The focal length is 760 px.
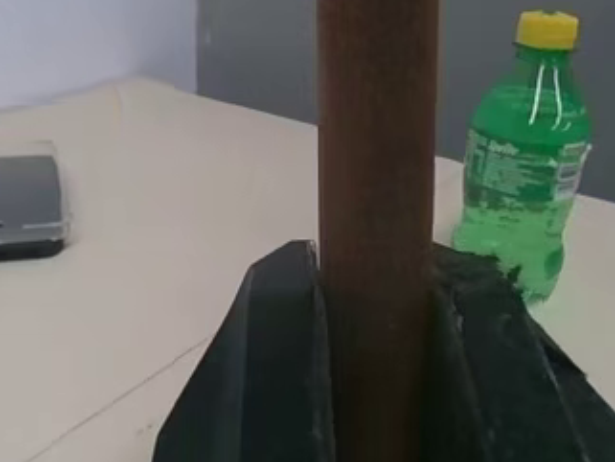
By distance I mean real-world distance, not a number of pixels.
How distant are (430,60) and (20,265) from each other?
1.402ft

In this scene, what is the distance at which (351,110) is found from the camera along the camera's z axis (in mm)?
74

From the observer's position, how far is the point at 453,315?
0.245 ft

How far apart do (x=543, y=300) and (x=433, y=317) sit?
37.7cm

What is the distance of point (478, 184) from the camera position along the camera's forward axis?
40.2 centimetres

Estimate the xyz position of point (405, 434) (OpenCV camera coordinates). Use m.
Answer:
(0.010, 0.022, 0.083)

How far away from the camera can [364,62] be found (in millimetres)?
73

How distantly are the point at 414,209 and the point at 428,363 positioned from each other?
0.054 feet

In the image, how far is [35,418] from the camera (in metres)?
0.33

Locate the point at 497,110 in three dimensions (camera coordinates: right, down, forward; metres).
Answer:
(0.096, -0.062, 0.384)

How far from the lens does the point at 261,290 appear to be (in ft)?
0.26

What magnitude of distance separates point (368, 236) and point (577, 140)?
1.095ft

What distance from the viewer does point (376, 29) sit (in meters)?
0.07

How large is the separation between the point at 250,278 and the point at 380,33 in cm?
3.0

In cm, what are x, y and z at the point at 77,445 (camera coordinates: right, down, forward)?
(-9.4, 8.7, 31.1)

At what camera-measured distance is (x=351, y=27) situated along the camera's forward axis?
0.237 ft

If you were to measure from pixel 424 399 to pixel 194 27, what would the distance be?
93.7 centimetres

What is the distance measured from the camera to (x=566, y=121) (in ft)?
1.24
